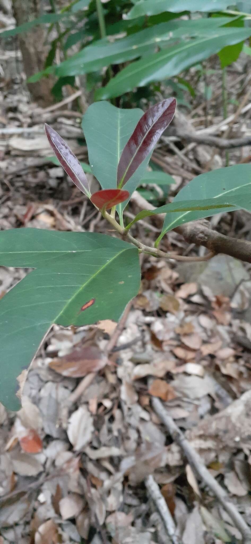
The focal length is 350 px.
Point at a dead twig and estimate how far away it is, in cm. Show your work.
Location: (93, 374)
Edge pixels: (61, 422), (132, 300)
Apparent span = sqrt((132 - 61)**2 + (422 - 300)**2) = 141 px
Real span ~ 20.2 cm
Depth = focal length * real span / apparent span = 350 * 20.2 / 141 = 50.1 cm
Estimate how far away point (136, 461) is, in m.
0.435
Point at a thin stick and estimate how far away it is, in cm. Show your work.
Location: (62, 103)
Edge pixels: (39, 113), (81, 93)
Apparent span = sqrt((81 - 39)**2 + (113 - 93)**2) = 47 px
Real span ~ 10.2 cm
Depth = focal length * real span / apparent span = 350 * 10.2 / 47 = 76.0 cm
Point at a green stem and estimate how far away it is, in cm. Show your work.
Location: (224, 107)
Edge pixels: (223, 68), (227, 166)
Apparent span = sqrt((227 - 223)**2 + (166 - 68)**2) = 98 px
Real span ~ 19.8 cm
Depth = focal length * real span / apparent span = 350 * 19.8 / 98 = 70.7 cm
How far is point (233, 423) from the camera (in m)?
0.449
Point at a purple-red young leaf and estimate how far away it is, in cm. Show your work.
Location: (144, 138)
Edge pixels: (117, 184), (170, 98)
Apparent span = sqrt((170 - 117)**2 + (184 - 98)**2) = 101 px
Real span ~ 7.4 cm
Depth = focal length * real span / apparent span = 350 * 7.4 / 101 = 25.6 cm
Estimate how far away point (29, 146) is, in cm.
71.1
